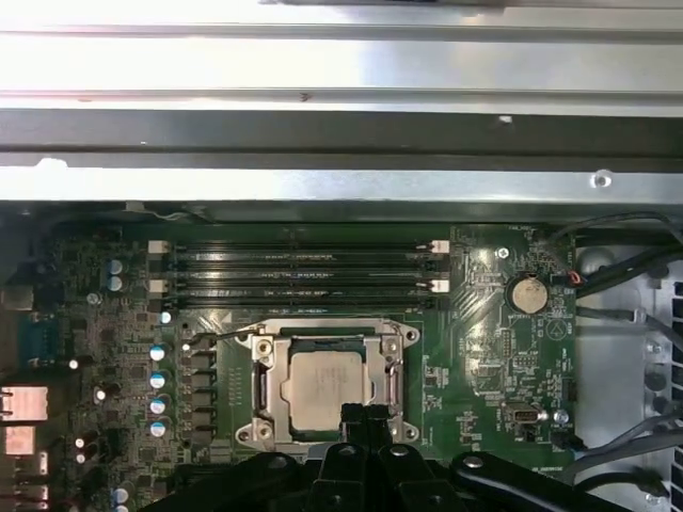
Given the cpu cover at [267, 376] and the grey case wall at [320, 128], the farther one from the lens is the cpu cover.
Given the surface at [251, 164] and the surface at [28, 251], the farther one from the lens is the surface at [28, 251].
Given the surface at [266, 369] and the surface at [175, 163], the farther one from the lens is the surface at [266, 369].
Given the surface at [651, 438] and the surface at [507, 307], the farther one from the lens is the surface at [507, 307].
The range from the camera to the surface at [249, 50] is 262 millimetres.
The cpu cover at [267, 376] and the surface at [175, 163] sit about 165 millimetres from each other.
